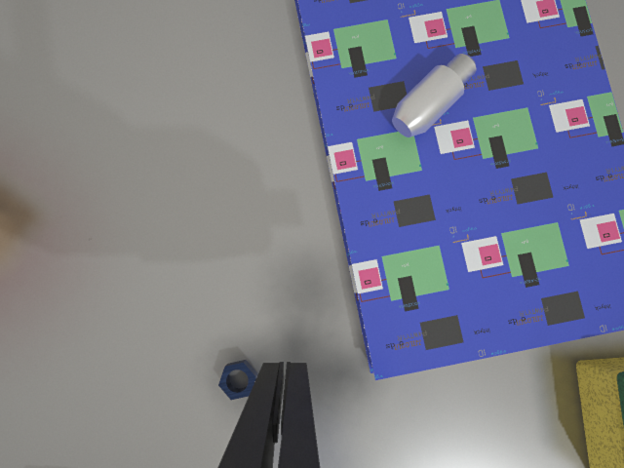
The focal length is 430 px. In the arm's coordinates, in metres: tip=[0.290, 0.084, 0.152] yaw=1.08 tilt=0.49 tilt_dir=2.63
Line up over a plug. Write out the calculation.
Plug: at (433, 96)
Where the gripper would land: (291, 345)
Offset right in the picture ≈ 0.064 m
Offset up in the picture ≈ 0.116 m
Picture right, in the arm's axes = (cos(yaw), sin(yaw)) = (cos(1.08), sin(1.08)) = (0.471, 0.882)
Picture up, in the arm's axes = (-sin(yaw), cos(yaw)) = (-0.882, 0.471)
Move = offset right * picture right + offset up * picture up = 0.064 * (0.471, 0.882) + 0.116 * (-0.882, 0.471) = (-0.072, 0.111) m
Target = tip + move = (0.290, 0.084) + (-0.072, 0.111) = (0.218, 0.195) m
Length of the move = sqrt((-0.072)^2 + 0.111^2) = 0.132 m
Lined up before the move (within 0.02 m)? 0.132 >= 0.02, so no
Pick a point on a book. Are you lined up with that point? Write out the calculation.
Book: at (475, 186)
Where the gripper would land: (291, 345)
Offset right in the picture ≈ 0.089 m
Offset up in the picture ≈ 0.078 m
Picture right, in the arm's axes = (cos(yaw), sin(yaw)) = (cos(1.08), sin(1.08)) = (0.471, 0.882)
Picture up, in the arm's axes = (-sin(yaw), cos(yaw)) = (-0.882, 0.471)
Move = offset right * picture right + offset up * picture up = 0.089 * (0.471, 0.882) + 0.078 * (-0.882, 0.471) = (-0.027, 0.115) m
Target = tip + move = (0.290, 0.084) + (-0.027, 0.115) = (0.263, 0.199) m
Length of the move = sqrt((-0.027)^2 + 0.115^2) = 0.118 m
Lined up (within 0.02 m)? 0.118 >= 0.02, so no
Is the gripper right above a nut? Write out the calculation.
Nut: at (229, 387)
Where the gripper would land: (291, 345)
Offset right in the picture ≈ -0.030 m
Offset up in the picture ≈ -0.020 m
Picture right, in the arm's axes = (cos(yaw), sin(yaw)) = (cos(1.08), sin(1.08)) = (0.471, 0.882)
Picture up, in the arm's axes = (-sin(yaw), cos(yaw)) = (-0.882, 0.471)
Move = offset right * picture right + offset up * picture up = -0.030 * (0.471, 0.882) + (-0.020) * (-0.882, 0.471) = (0.004, -0.036) m
Target = tip + move = (0.290, 0.084) + (0.004, -0.036) = (0.294, 0.048) m
Length of the move = sqrt(0.004^2 + (-0.036)^2) = 0.036 m
Lined up (within 0.02 m)? 0.036 >= 0.02, so no
